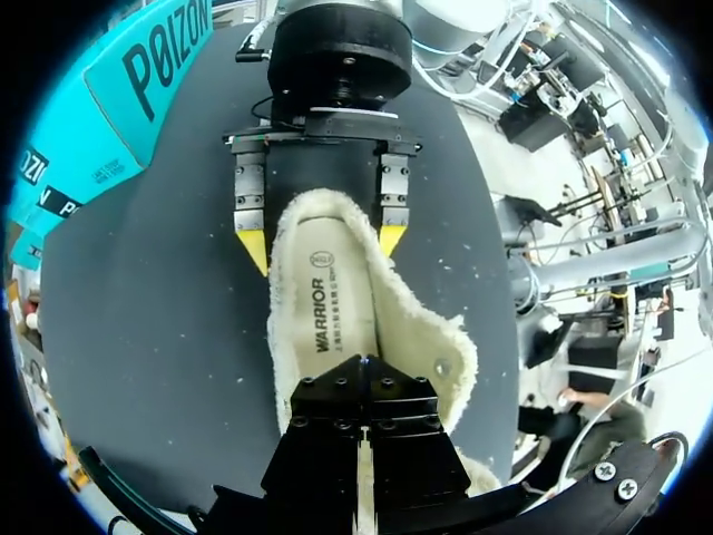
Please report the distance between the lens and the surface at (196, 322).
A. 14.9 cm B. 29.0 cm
A
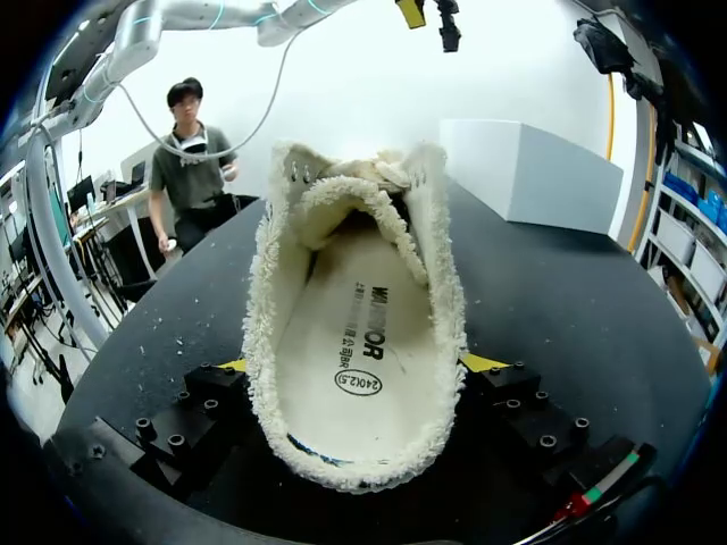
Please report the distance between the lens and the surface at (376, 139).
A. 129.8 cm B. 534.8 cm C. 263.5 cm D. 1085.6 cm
A
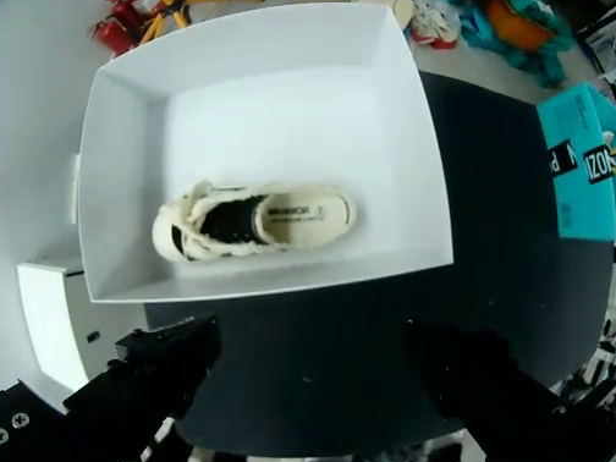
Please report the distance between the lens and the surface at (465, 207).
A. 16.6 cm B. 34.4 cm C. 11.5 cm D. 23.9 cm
B
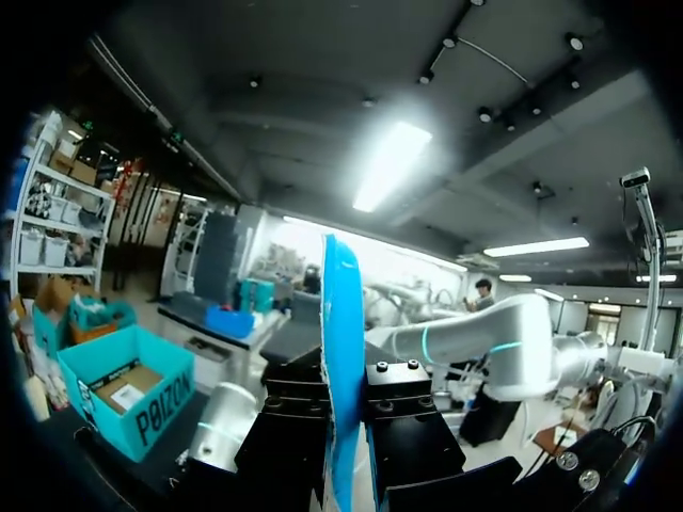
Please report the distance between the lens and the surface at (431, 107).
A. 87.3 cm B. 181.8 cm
B
